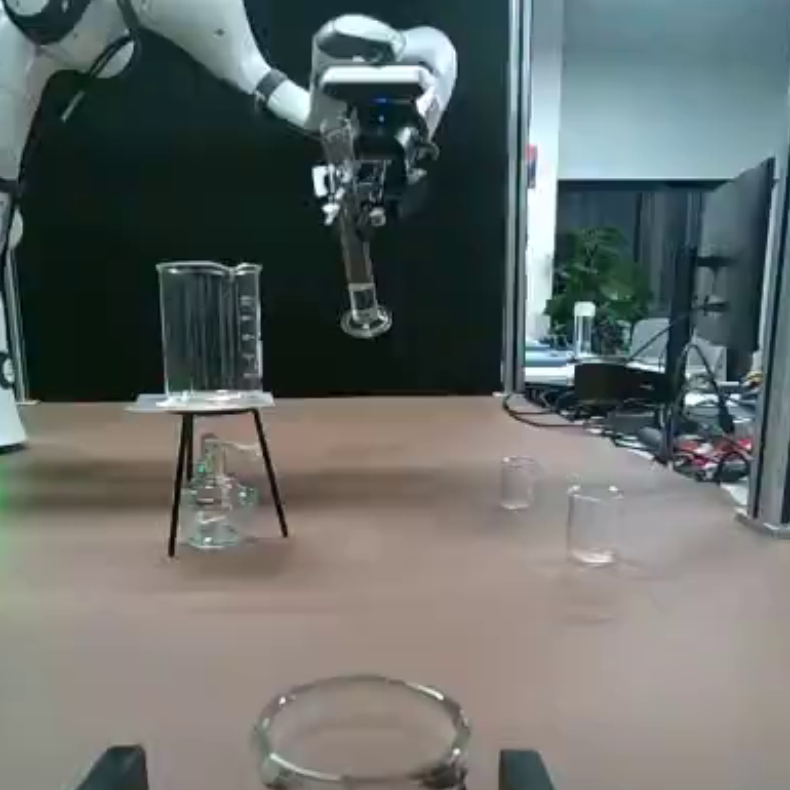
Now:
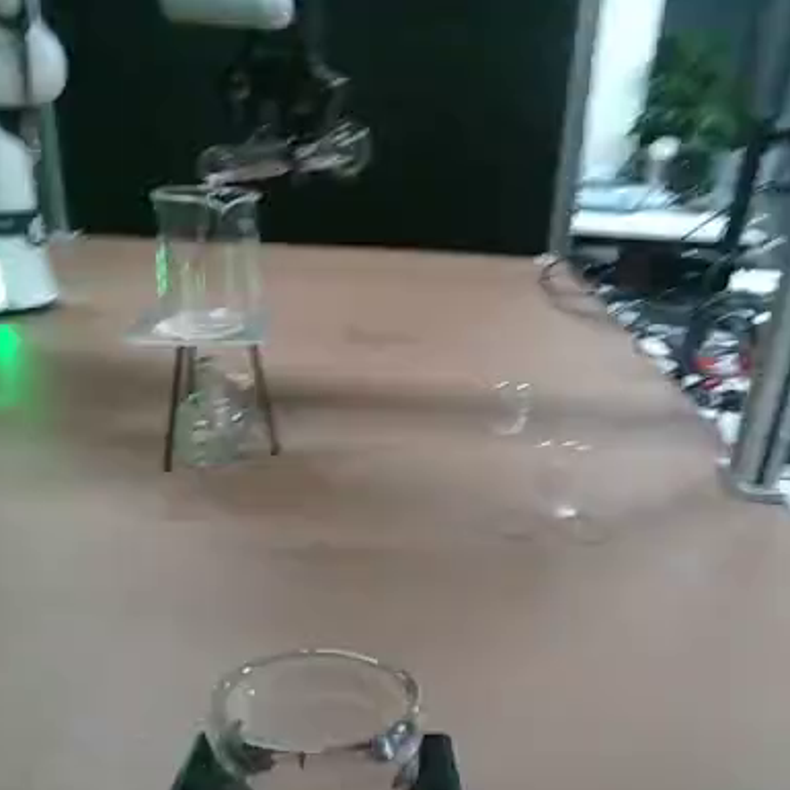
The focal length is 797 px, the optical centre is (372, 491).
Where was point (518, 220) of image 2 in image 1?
[472, 368]
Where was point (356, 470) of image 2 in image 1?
[373, 543]
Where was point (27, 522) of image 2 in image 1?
[24, 603]
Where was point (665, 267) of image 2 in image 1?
[620, 385]
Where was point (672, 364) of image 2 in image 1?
[652, 454]
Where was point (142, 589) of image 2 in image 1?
[168, 648]
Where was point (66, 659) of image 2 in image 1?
[93, 713]
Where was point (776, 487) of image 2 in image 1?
out of view
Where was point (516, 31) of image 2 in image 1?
[452, 195]
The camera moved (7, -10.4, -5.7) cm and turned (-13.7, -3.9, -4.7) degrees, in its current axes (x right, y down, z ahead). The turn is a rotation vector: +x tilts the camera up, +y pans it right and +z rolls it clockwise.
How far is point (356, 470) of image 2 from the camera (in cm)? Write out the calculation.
Same point in image 1: (373, 543)
Lens distortion: small
Without the rotation = (373, 543) rotated by (13.7, 3.9, 4.7) degrees = (432, 353)
Disparity in y = 353 - 470 = -117 px
Pixels from centre = 353 - 491 = -138 px
Depth = (focal length × move down - pixels from centre × move ahead) / disparity = (797 × (-10.4) - (-138) × (-5.7)) / (-117) = (-8288.8 - 786.6) / (-117) = -9075.4 / (-117) = 77.6 cm
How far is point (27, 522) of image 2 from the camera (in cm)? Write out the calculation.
Same point in image 1: (24, 603)
Lens distortion: small
Without the rotation = (24, 603) rotated by (13.7, 3.9, 4.7) degrees = (87, 385)
Disparity in y = 385 - 522 = -137 px
Pixels from centre = 385 - 491 = -106 px
Depth = (focal length × move down - pixels from centre × move ahead) / disparity = (797 × (-10.4) - (-106) × (-5.7)) / (-137) = (-8288.8 - 604.2) / (-137) = -8893 / (-137) = 64.9 cm
